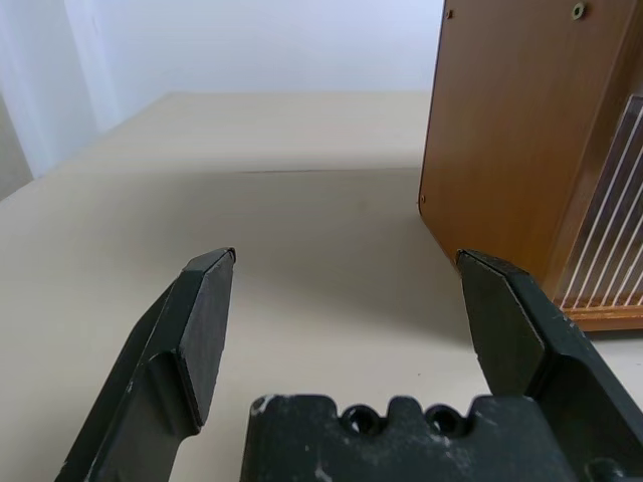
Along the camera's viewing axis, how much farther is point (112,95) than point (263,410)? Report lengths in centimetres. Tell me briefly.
70.0 cm behind.
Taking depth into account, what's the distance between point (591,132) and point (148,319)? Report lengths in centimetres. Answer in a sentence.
That's roughly 15.5 cm.
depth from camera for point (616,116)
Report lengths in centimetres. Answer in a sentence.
The depth is 14.0 cm.
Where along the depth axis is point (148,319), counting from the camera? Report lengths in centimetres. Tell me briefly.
Roughly 7.2 cm.
